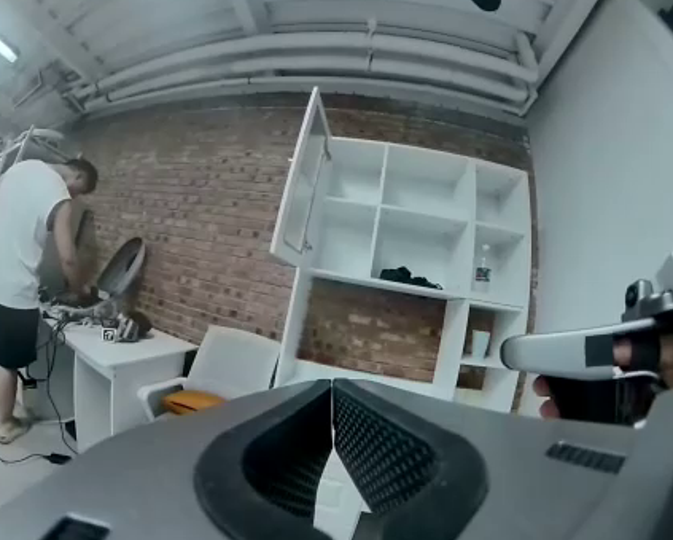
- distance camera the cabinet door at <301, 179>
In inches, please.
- About 31.2 inches.
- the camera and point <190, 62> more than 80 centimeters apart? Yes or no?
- Yes.
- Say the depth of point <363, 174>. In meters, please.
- About 1.250 meters.
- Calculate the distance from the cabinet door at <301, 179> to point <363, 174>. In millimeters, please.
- About 569 millimeters.
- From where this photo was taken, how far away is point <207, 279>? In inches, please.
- About 51.6 inches.
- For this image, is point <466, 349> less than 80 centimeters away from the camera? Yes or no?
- No.
